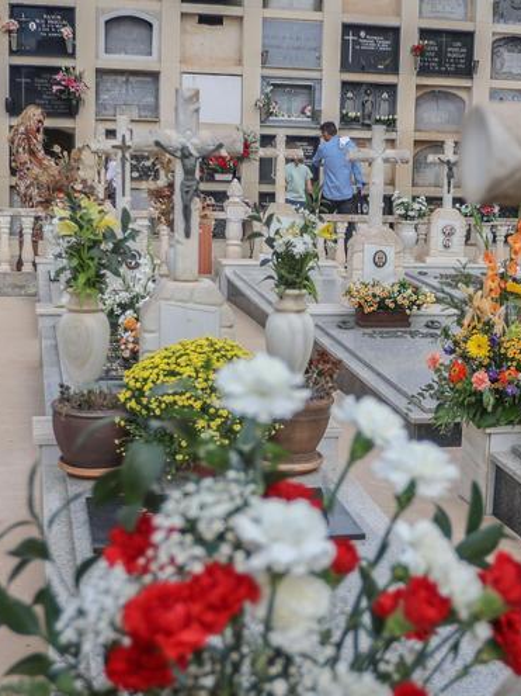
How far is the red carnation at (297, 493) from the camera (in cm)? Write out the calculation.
Edge pixels: (266, 490), (322, 504)
Real span ≈ 7.4 cm
Apparent span = √((322 - 266)² + (504 - 490)²) = 58 px
Focal length ≈ 1200 px
Depth = focal length × real span / apparent span = 1200 × 7.4 / 58 = 153.1 cm
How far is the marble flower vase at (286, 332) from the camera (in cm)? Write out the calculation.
Edge pixels: (301, 290), (294, 372)
Real span ≈ 36.6 cm
Apparent span = √((301 - 294)² + (372 - 290)²) = 82 px
Depth = focal length × real span / apparent span = 1200 × 36.6 / 82 = 535.6 cm
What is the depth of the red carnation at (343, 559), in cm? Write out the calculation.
Edge pixels: (345, 538), (345, 576)
Real span ≈ 4.7 cm
Apparent span = 576 - 538 = 38 px
Depth = focal length × real span / apparent span = 1200 × 4.7 / 38 = 148.4 cm
